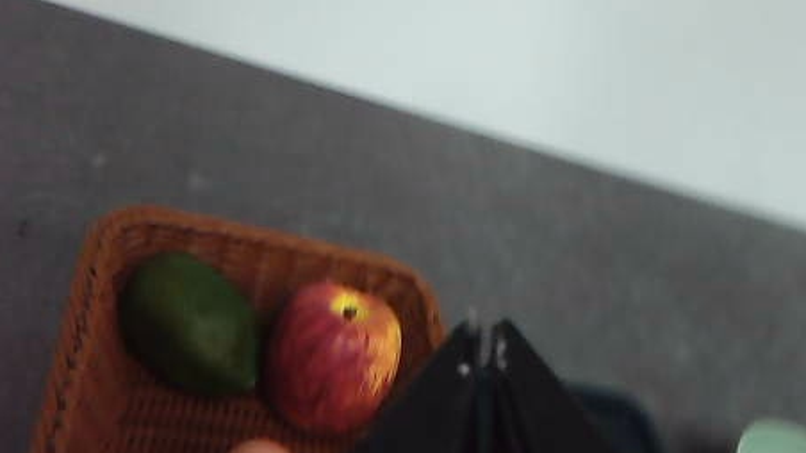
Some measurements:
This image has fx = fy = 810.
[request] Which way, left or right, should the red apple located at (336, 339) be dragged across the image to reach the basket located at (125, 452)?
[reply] left
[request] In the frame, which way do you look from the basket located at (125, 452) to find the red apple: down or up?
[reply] up
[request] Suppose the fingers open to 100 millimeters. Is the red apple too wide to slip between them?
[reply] No.
